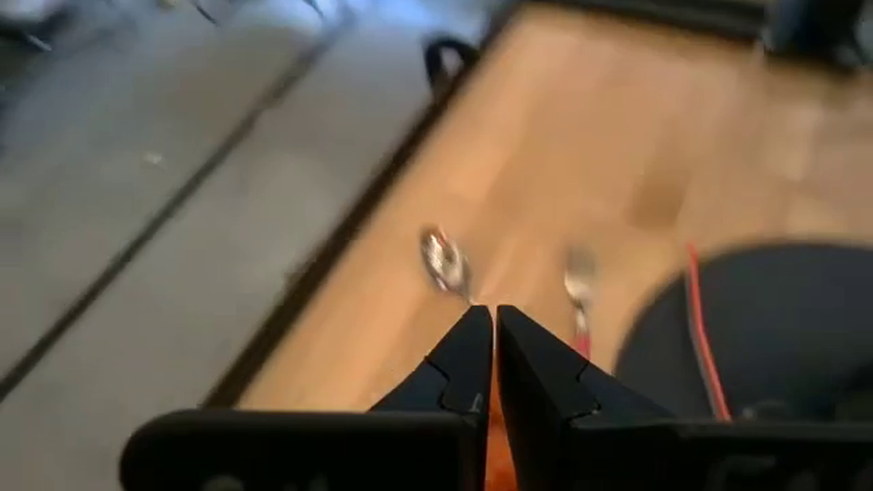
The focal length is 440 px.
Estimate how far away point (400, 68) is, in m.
1.843
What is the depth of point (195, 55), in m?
2.102
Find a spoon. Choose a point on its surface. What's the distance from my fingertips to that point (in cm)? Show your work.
Where the fingertips would meet: pixel (481, 326), depth ≈ 11.0 cm
Spoon: pixel (442, 259), depth ≈ 44.6 cm
Ahead = object depth - fingertip depth = 44.6 - 11.0 = 33.6 cm
Right of the fingertips ≈ -0.8 cm
Down from the fingertips ≈ -0.9 cm
Total distance = sqrt(ahead^2 + right^2 + down^2) = sqrt(33.6^2 + (-0.8)^2 + (-0.9)^2) = 33.6 cm
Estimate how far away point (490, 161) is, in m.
0.501
